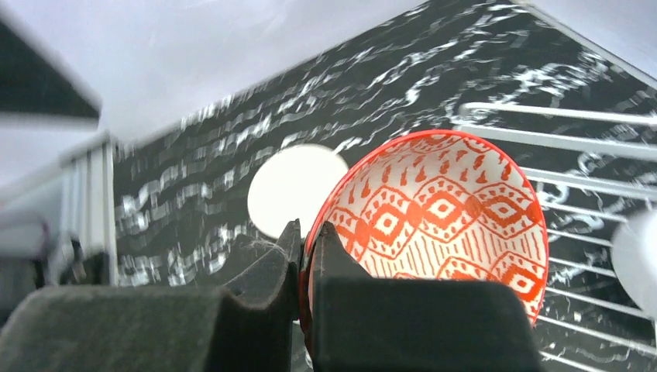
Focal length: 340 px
Is it the case that the spot at pixel [502, 53] is closer to the camera than the red-orange patterned bowl at [442, 209]?
no

Is it the case that the spot at pixel [415, 254] is closer to the camera than the spot at pixel [49, 215]?
yes

Is it the case that the spot at pixel [476, 222] is closer to the camera than the spot at pixel [271, 98]?
yes

Is it the case that the spot at pixel [129, 277] is closer to the camera than the spot at pixel [496, 22]?
yes

Can you estimate how far the red-orange patterned bowl at [442, 209] is from the spot at pixel [49, 215]? I need it in m. Reply in plain English.
Straight-line distance, the spot at pixel [49, 215] to the red-orange patterned bowl at [442, 209]: 0.638 m.

How far is the spot at pixel [476, 222] away from the spot at pixel [502, 53]? I need it in m. Use a full sentence.
The Euclidean distance from the spot at pixel [476, 222] to the spot at pixel [502, 53] measures 0.413 m.

